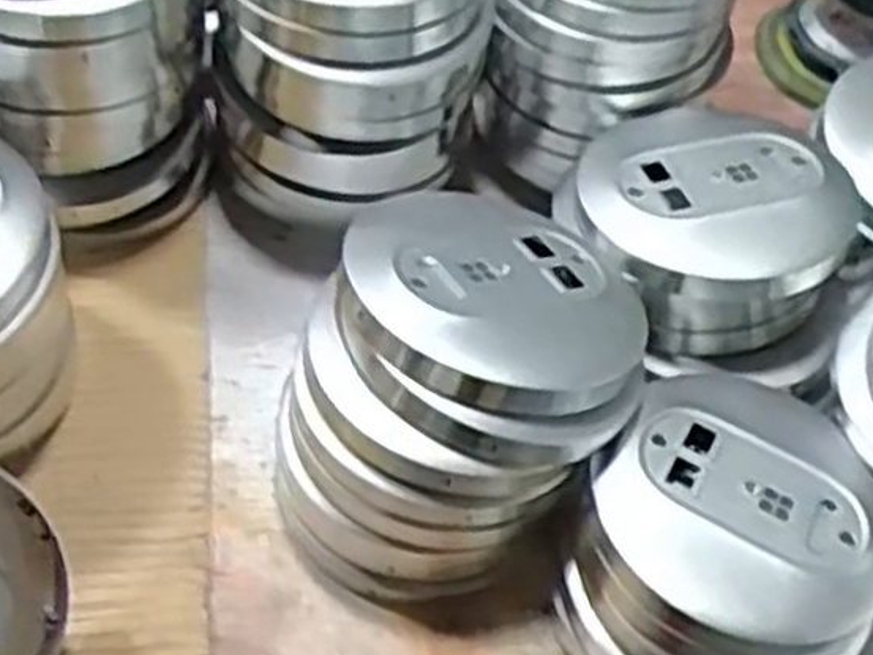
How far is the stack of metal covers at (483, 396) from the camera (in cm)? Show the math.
Edges: (438, 189), (438, 598)
Real span ≈ 18.8 cm
Span in pixels = 598 − 189 = 409 px
Focal length ≈ 1200 px
Distance = focal length × real span ÷ span in pixels = 1200 × 18.8 ÷ 409 = 55.2 cm
